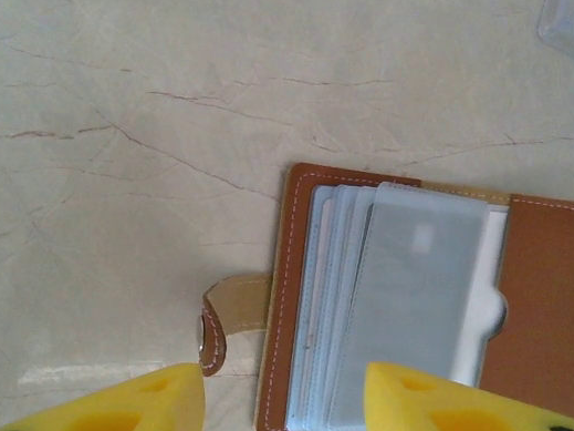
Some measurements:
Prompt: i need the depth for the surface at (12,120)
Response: around 0.123 m

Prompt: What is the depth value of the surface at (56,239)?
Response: around 0.132 m

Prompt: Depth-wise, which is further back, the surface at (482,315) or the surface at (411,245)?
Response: the surface at (482,315)

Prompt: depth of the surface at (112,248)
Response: around 0.138 m

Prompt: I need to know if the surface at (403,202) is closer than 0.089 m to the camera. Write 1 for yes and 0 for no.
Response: 0

